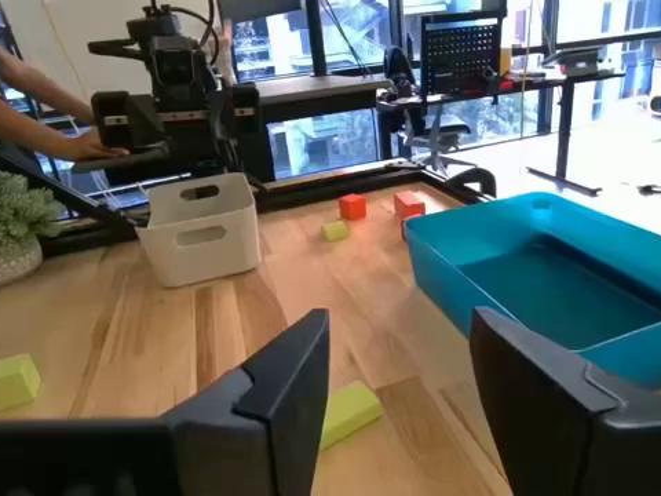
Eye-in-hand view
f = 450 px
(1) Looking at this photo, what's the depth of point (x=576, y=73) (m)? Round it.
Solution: 2.68 metres.
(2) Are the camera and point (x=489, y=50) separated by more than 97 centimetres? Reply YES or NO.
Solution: YES.
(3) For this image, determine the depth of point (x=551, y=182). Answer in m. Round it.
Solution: 3.22 metres.
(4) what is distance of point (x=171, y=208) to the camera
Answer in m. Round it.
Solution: 0.66 metres.
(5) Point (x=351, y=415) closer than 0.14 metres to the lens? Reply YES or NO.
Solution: NO.
